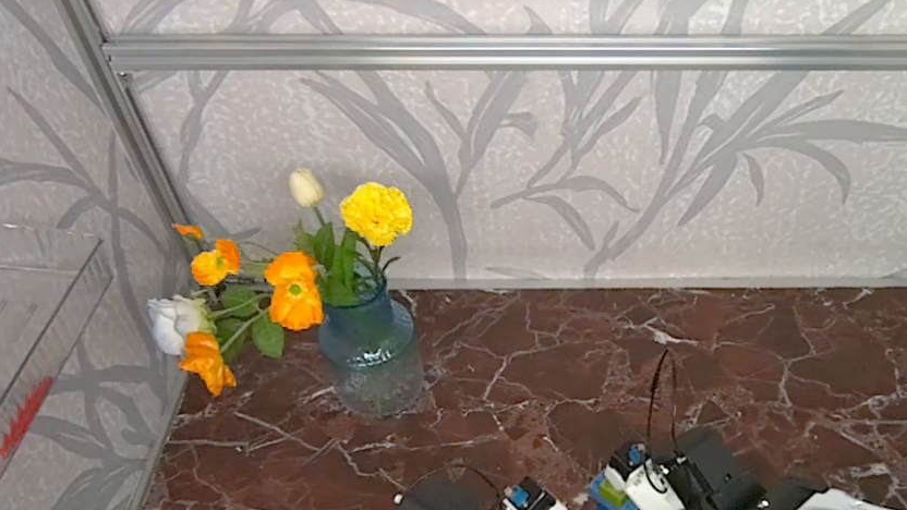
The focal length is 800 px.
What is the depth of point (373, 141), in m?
1.08
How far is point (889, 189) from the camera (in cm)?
115.6
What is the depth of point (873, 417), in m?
1.08
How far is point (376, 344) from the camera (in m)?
1.00
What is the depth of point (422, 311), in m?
1.21
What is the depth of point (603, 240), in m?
1.22
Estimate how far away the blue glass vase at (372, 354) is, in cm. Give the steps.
Real span ≈ 11.1 cm
Opposite edges: (328, 367), (415, 342)
Span in pixels = √((415 − 328)² + (367 − 342)²) = 91 px
Distance from the camera = focal length × real span ÷ span in pixels = 800 × 11.1 ÷ 91 = 97.6 cm
